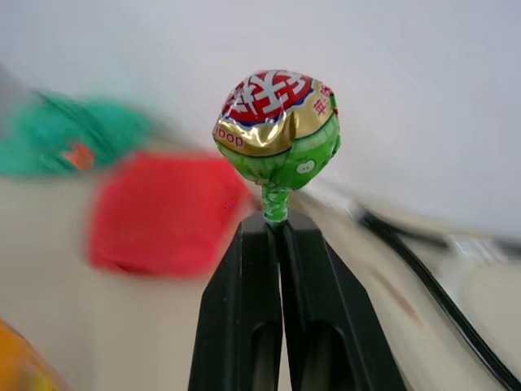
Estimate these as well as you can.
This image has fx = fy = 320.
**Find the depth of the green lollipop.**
Around 7.4cm.

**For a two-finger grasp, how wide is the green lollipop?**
Just about 3.0cm.

